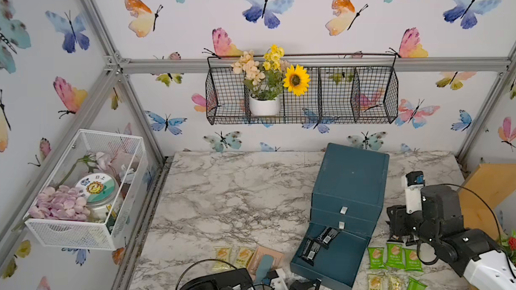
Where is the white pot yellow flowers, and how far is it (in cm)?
(268, 75), 86.9 cm
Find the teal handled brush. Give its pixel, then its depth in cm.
(265, 266), 93.4 cm
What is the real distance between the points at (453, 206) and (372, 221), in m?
0.305
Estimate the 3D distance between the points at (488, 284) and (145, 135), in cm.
112.1
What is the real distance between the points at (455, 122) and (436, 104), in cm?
12.9
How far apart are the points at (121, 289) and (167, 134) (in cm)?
55.4
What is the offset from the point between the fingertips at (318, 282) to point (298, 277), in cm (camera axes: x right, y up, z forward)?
-5.6, 0.3, 3.8
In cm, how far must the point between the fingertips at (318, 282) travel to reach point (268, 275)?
14.4
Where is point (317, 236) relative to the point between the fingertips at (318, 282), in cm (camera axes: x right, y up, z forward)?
0.2, 11.5, 9.5
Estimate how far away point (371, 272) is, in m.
0.935
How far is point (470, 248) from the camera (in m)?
0.546
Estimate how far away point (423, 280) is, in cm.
91.9
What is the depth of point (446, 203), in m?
0.584
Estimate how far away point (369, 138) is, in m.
1.209
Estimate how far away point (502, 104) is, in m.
1.038
